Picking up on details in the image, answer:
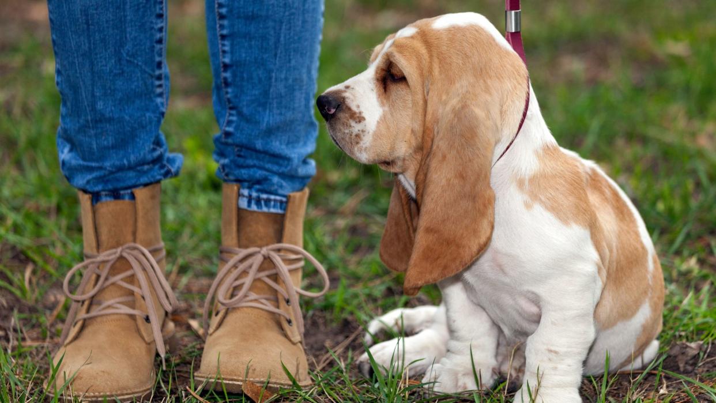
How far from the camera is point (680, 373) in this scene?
8.19 feet

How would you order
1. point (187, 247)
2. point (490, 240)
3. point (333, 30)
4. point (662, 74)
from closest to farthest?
point (490, 240), point (187, 247), point (662, 74), point (333, 30)

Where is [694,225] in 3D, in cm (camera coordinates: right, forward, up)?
(154, 357, -11)

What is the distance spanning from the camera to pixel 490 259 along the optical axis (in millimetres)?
2240

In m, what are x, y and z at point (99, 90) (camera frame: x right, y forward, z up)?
(-0.78, 2.35, 0.33)

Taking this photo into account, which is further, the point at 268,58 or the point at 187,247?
the point at 187,247

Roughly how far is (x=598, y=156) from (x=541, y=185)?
7.93ft

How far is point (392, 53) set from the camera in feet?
7.47

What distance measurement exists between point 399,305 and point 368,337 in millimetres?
260

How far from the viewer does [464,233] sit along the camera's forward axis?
212 cm

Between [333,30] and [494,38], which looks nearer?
[494,38]

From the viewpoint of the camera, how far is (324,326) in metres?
2.98

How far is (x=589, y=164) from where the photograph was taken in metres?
2.49

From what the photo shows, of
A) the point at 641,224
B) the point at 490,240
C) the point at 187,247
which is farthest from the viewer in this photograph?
the point at 187,247

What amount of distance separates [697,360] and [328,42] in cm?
430

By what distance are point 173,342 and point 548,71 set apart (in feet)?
13.4

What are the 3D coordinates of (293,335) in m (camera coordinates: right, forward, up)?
(-0.21, 2.54, -0.44)

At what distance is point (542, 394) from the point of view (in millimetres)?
2199

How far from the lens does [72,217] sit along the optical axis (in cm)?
371

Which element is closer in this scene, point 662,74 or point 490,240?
point 490,240

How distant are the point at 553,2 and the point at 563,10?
499 millimetres

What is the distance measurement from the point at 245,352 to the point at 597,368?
1130 millimetres

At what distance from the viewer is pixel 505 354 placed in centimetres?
259
